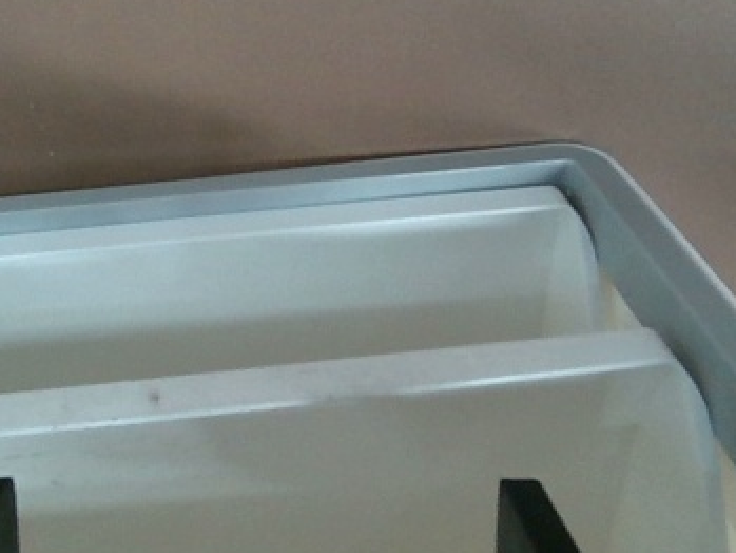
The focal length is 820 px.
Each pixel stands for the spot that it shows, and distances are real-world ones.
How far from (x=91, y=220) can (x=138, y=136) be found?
0.096 ft

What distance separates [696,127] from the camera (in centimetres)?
26.3

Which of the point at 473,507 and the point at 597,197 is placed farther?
the point at 597,197

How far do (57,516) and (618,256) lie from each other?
0.157 metres

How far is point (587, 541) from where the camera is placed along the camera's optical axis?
22.5 centimetres

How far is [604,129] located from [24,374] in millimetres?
196

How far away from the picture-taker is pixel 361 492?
202mm

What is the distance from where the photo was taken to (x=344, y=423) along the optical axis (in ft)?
0.615

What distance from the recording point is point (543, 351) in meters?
0.194

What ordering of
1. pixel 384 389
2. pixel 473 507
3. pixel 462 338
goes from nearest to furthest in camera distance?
pixel 384 389 → pixel 473 507 → pixel 462 338

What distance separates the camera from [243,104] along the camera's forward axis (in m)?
0.239

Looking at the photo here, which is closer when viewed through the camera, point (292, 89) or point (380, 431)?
point (380, 431)

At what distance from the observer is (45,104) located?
0.757 ft

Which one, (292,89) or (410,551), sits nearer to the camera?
(410,551)

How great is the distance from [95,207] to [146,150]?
2.5cm

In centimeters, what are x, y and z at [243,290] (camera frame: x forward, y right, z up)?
(24.3, -3.7, -0.4)

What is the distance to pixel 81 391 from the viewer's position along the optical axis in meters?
0.184

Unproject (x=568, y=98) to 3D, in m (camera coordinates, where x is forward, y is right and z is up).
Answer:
(0.251, 0.061, 0.055)

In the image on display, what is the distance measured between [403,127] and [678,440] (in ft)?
0.384

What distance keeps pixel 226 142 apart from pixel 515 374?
114 mm

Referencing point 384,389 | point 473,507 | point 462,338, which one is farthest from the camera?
point 462,338

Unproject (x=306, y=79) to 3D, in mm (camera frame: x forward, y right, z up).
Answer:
(237, -18, 58)

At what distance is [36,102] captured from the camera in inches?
9.06
